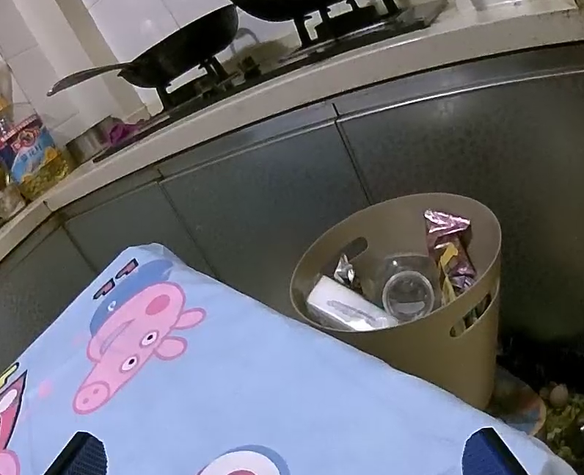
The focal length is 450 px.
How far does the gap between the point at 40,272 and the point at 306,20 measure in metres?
0.821

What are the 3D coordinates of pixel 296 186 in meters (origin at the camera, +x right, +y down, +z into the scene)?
(0.007, -0.081, 0.721)

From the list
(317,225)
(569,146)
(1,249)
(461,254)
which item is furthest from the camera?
(1,249)

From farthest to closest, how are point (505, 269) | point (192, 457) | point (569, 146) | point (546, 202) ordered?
point (505, 269) > point (546, 202) > point (569, 146) > point (192, 457)

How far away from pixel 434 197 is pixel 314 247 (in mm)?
145

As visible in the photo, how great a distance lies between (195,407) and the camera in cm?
32.2

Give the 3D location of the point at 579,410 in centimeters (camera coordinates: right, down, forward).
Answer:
(49.6, 27.1, 61.6)

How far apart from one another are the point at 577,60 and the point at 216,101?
1.847 ft

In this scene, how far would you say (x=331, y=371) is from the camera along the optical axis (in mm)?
293

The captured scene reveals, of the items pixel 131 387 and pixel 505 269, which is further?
pixel 505 269

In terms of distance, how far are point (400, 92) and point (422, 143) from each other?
0.253ft

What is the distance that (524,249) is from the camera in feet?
2.012

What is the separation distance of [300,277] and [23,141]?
3.491 ft

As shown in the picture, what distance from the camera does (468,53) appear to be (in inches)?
19.21

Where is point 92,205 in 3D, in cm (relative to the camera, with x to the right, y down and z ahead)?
(-45.0, -8.4, 95.9)

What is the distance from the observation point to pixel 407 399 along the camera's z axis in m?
0.252

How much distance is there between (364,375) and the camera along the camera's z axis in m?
0.279

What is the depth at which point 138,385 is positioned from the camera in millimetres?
371

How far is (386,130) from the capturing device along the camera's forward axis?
23.82 inches

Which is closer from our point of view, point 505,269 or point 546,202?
point 546,202

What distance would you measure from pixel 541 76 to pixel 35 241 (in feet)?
3.476

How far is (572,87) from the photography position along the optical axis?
45.8cm

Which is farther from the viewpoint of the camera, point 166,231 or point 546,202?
point 166,231
